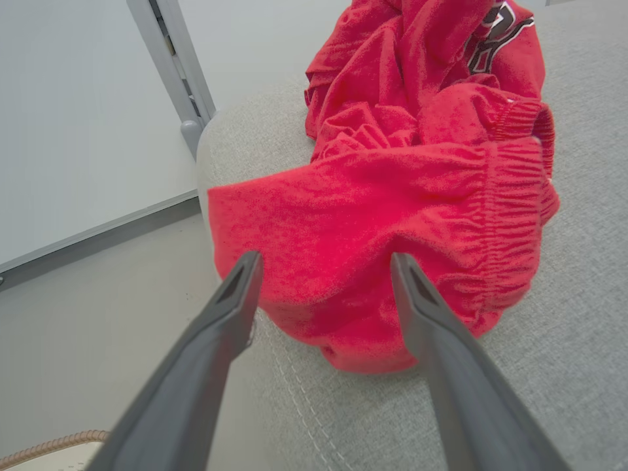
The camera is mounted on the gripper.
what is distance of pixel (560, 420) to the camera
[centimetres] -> 13.5
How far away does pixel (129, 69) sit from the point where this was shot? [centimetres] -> 59.8
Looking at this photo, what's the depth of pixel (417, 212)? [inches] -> 4.9
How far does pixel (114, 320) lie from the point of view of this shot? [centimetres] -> 64.8
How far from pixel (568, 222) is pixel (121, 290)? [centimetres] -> 78.3
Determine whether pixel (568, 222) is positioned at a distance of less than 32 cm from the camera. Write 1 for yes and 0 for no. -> 1
